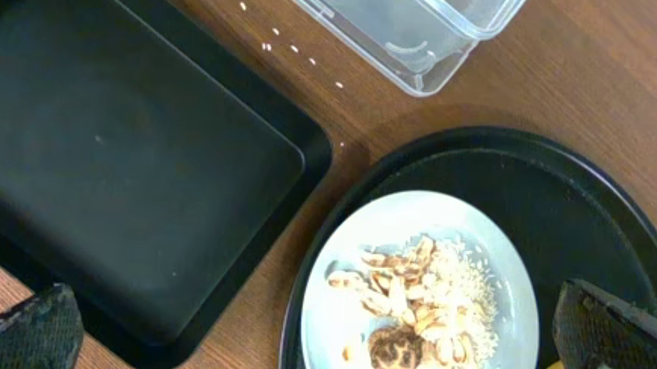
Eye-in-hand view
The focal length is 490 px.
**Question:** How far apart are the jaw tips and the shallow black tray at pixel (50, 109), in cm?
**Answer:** 30.1

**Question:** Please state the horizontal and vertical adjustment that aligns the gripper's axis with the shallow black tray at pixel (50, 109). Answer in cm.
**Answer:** left 18.2 / down 5.7

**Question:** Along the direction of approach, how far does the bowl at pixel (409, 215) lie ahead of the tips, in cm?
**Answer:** 23.7

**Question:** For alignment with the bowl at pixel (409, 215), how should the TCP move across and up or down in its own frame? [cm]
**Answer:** right 6.7 / down 14.6

